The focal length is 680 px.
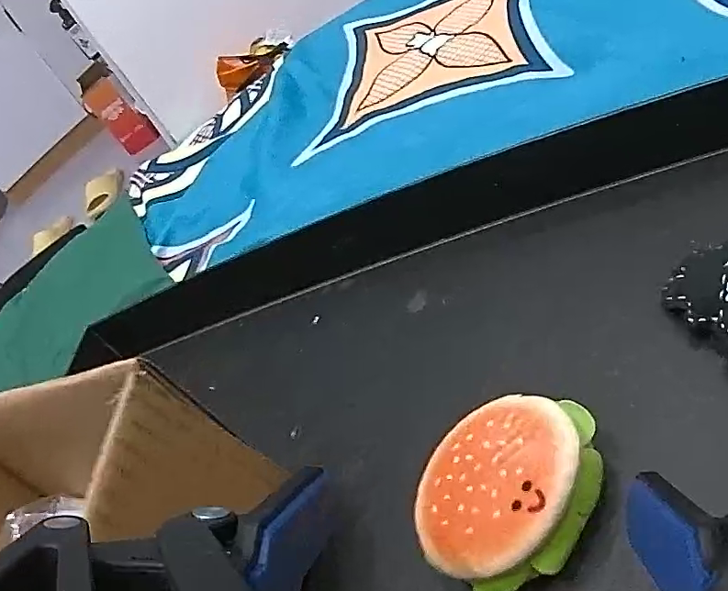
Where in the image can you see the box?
(92, 447)

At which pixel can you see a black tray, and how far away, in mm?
[551,337], 234 mm

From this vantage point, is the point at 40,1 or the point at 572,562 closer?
the point at 572,562

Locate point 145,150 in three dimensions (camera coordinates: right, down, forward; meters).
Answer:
(-0.667, -0.434, 1.965)

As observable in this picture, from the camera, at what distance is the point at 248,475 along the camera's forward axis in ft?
0.667

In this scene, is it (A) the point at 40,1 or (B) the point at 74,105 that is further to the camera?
(B) the point at 74,105

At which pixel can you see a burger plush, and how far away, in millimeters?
(505,502), 171 millimeters

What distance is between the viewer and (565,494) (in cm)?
16.6

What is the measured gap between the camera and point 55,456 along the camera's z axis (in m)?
0.244

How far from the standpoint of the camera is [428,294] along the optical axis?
28.3cm

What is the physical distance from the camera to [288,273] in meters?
0.326

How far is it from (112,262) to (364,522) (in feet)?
1.135

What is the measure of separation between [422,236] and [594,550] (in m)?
0.161

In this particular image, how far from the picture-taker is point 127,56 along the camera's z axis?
1.336m

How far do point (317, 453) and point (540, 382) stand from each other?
0.303 ft

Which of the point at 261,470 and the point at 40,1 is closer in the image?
the point at 261,470

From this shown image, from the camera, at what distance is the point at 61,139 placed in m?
2.425

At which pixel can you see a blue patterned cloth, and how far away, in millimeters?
[459, 43], 421 millimeters

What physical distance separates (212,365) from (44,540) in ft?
0.839

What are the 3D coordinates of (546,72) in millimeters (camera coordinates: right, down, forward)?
(96, -123, 351)

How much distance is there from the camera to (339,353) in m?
0.292
